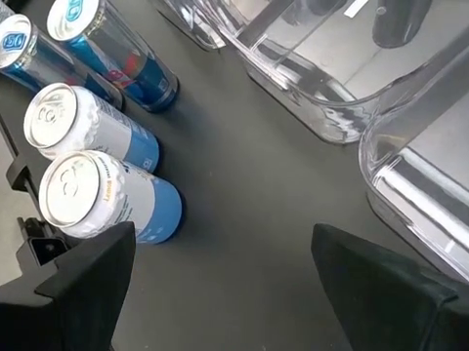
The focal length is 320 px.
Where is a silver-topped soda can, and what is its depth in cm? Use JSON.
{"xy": [88, 25], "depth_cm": 23.9}
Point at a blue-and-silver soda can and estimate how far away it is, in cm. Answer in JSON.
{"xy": [27, 57], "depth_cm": 26.8}
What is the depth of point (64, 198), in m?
0.224
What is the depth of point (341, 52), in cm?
29.1
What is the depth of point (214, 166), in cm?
31.5
